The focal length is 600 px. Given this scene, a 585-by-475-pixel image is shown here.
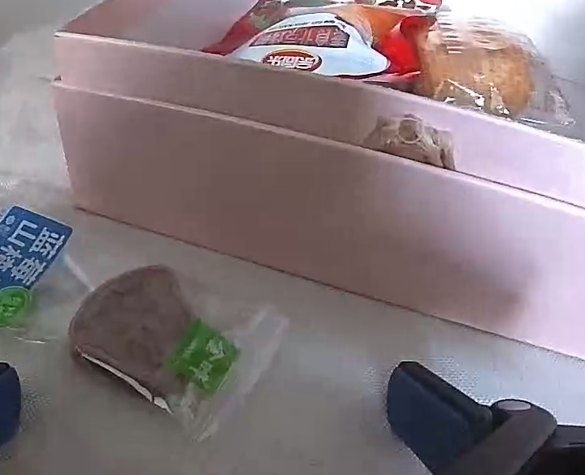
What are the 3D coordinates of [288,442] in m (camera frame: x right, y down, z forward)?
(0.000, 0.050, 0.144)

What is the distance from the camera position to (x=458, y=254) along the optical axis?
0.157 metres

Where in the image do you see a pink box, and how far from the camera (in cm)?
(356, 184), 15.5 cm

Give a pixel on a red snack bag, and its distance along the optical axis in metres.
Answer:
(315,38), 0.242 metres

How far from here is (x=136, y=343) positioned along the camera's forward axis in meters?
0.152

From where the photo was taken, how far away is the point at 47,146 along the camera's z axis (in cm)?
22.7

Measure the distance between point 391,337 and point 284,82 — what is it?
0.077m

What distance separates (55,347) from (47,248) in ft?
0.109

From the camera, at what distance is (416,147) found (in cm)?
14.4

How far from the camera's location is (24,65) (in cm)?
27.8

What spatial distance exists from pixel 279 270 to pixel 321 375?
3.9cm

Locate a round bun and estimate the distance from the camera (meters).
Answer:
(478,75), 0.228 meters

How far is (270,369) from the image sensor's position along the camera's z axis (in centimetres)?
16.0

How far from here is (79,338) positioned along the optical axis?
151mm

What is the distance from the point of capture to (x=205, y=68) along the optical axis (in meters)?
0.150

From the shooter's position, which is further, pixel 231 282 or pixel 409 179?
pixel 231 282

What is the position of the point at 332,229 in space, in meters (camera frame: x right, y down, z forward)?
(0.011, -0.002, 0.167)

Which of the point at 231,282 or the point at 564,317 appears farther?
the point at 231,282

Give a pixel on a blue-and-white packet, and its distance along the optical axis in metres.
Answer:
(10, 261), 0.170 metres

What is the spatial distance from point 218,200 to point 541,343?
0.104m
